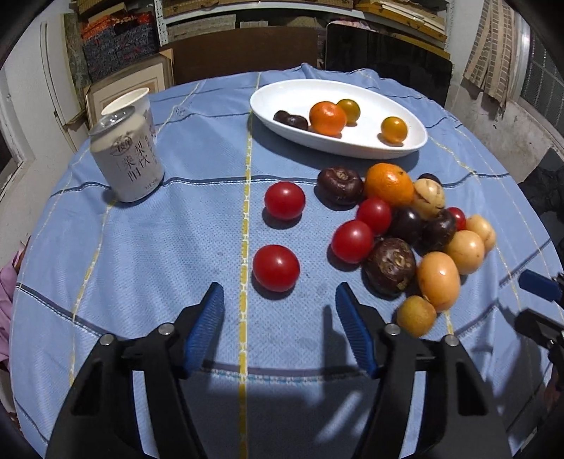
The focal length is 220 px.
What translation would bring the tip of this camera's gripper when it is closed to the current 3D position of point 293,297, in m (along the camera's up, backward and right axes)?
(-0.008, -0.010, 0.010)

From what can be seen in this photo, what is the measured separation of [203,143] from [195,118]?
9.0cm

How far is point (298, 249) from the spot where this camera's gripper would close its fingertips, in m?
0.042

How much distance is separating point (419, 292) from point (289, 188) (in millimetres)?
130

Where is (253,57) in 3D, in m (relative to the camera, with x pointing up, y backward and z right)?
(0.975, -0.907, -0.138)

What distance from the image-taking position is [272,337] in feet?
0.410

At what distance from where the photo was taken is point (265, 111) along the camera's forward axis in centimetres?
26.2

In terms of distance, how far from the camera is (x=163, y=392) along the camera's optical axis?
0.043 metres

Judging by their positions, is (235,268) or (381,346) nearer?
(381,346)

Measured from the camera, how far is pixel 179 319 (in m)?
0.081

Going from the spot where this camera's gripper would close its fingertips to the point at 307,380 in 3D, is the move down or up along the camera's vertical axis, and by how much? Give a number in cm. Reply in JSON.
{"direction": "down", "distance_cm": 5.4}

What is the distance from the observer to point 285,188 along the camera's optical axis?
16.0 centimetres

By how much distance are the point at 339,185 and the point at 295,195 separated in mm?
43

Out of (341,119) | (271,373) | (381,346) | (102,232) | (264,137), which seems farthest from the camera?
(264,137)

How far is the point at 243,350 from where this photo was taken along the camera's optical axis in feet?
0.392

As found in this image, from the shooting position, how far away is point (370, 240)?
14.3 centimetres

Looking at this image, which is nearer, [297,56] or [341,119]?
[341,119]

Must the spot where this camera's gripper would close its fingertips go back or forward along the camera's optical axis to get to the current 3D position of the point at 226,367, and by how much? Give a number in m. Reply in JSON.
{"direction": "back", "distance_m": 0.018}

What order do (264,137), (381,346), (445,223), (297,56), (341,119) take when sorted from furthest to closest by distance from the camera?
1. (297,56)
2. (264,137)
3. (341,119)
4. (445,223)
5. (381,346)

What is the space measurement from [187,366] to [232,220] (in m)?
0.131

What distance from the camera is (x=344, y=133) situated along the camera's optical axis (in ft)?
0.839

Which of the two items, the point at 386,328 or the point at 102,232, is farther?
the point at 102,232

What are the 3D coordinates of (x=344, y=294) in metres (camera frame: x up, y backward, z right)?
(-0.032, -0.104, 0.034)

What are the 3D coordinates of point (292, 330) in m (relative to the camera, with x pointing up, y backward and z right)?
(-0.062, -0.128, 0.009)

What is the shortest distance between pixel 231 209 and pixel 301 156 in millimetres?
102

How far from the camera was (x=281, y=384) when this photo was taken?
107mm

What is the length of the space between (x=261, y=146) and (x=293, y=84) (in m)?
0.182
